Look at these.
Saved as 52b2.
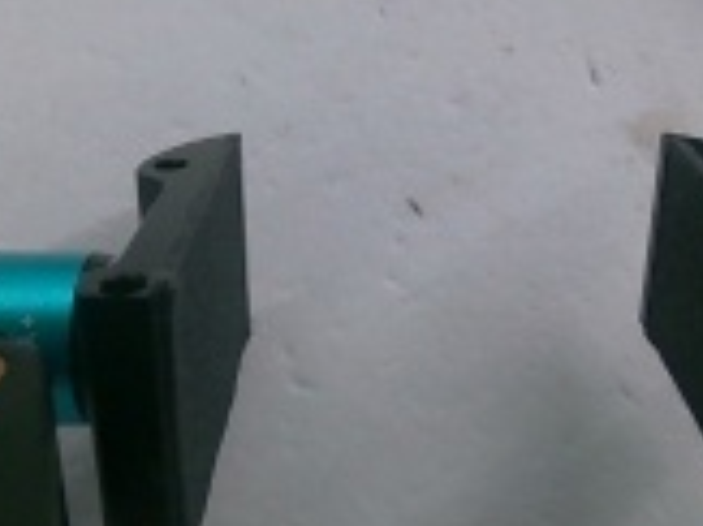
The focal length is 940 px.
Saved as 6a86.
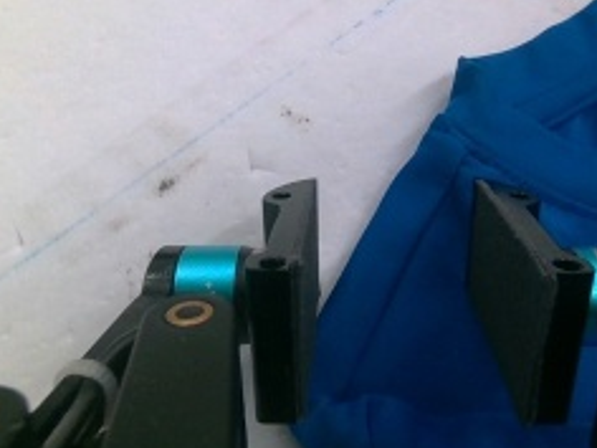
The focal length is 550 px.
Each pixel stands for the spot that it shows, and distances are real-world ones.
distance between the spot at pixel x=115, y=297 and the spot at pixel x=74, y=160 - 3.2 centimetres
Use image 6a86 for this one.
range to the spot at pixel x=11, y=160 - 11.7 centimetres
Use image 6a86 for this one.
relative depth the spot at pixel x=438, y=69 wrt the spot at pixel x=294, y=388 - 5.5 centimetres
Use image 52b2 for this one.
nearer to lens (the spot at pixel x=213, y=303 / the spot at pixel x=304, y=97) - the spot at pixel x=213, y=303
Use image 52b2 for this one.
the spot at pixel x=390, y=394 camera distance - 10.4 centimetres
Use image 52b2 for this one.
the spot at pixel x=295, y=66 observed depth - 12.3 centimetres
